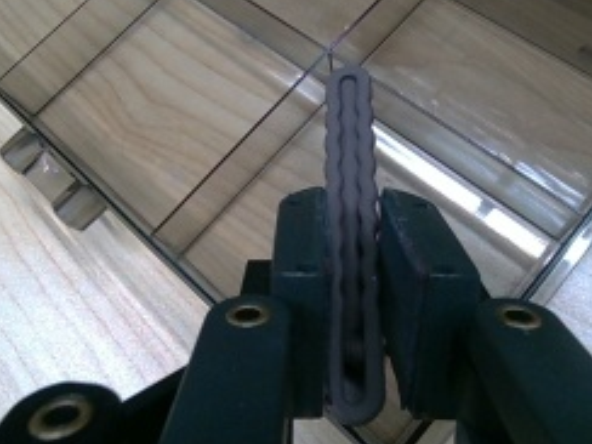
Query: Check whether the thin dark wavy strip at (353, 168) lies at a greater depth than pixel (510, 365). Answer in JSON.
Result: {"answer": true}
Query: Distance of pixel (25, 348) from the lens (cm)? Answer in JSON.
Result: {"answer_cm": 14.1}
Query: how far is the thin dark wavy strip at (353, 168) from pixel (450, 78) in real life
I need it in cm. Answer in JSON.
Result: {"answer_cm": 6.4}
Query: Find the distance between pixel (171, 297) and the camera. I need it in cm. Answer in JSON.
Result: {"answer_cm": 13.9}
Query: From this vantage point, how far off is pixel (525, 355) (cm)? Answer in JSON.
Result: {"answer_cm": 6.2}
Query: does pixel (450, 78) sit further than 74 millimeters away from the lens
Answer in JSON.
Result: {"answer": true}
